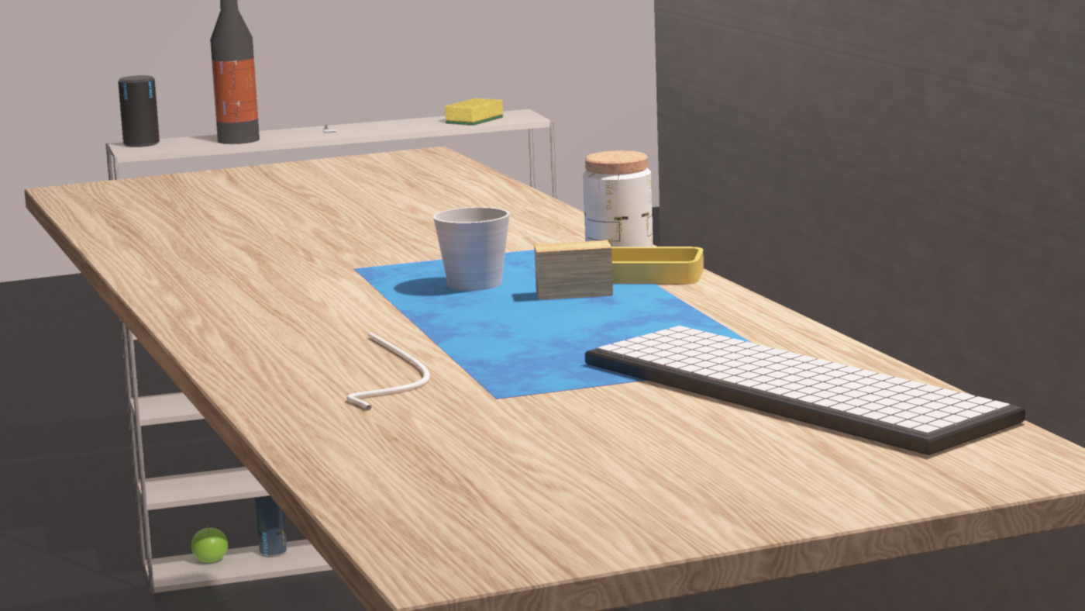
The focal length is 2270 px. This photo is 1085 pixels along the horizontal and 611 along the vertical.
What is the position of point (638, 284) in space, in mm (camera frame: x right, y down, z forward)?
(108, -24, 2549)

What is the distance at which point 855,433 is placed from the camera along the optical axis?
1.97m

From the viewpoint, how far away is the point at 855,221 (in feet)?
9.91

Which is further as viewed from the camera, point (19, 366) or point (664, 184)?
point (19, 366)

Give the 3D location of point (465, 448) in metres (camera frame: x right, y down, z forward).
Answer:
(-0.067, 0.125, 1.982)

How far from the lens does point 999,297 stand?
8.867ft

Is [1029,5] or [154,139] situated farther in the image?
[154,139]

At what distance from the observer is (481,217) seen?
259.7 centimetres

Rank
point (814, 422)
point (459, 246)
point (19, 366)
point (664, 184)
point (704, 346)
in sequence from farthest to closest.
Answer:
point (19, 366) > point (664, 184) > point (459, 246) > point (704, 346) > point (814, 422)

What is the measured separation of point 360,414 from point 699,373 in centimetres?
31.8

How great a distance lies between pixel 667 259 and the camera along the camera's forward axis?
2616 millimetres

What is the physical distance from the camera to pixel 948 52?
9.006ft

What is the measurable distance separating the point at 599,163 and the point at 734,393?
1.997 feet

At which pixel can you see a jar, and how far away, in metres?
(618, 199), 2.622 metres

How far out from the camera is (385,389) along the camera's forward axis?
7.065 feet

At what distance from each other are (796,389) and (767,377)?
4.6 cm

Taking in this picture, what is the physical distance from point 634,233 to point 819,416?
2.223 ft

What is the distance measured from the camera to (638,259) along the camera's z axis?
262.2 cm
